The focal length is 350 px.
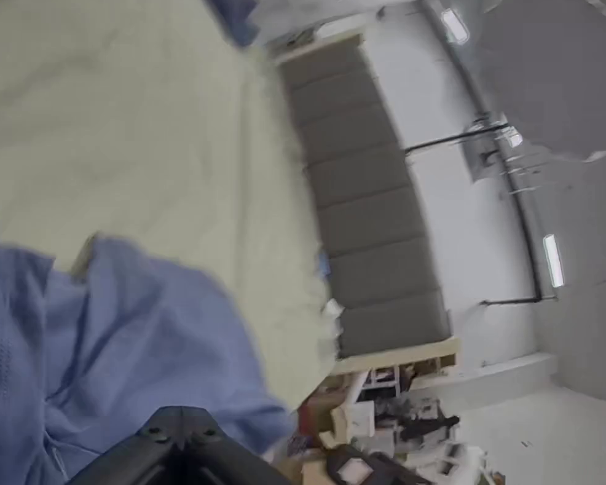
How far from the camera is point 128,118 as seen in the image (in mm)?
235

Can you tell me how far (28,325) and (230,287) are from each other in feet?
0.848

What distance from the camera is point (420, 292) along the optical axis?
3.362 feet

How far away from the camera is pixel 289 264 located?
659mm

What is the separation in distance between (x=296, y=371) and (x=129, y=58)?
507mm

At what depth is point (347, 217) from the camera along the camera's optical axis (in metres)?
1.117

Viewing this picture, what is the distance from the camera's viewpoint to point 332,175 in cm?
115.7

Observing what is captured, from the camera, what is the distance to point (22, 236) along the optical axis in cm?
12.4

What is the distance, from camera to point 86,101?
0.614 feet

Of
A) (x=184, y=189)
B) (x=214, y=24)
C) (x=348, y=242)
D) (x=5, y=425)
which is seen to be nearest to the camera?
(x=5, y=425)

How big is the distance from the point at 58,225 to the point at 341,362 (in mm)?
959

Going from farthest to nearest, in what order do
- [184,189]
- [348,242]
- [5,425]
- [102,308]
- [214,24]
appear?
[348,242] > [214,24] > [184,189] > [102,308] > [5,425]

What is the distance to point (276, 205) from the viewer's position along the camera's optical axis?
660 mm

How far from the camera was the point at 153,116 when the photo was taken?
0.904ft

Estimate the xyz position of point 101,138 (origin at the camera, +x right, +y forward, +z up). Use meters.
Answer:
(-0.130, 0.198, 0.073)

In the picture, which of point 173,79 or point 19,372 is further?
point 173,79

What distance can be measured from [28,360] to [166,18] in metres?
0.425

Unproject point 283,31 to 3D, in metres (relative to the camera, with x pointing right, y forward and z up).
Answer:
(-0.052, 2.656, 1.783)

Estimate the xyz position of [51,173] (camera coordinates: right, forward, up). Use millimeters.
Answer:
(-131, 149, 40)

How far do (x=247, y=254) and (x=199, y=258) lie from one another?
0.456ft

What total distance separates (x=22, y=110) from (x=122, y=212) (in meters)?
0.095

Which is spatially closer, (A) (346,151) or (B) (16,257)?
(B) (16,257)

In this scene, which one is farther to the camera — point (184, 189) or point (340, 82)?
point (340, 82)
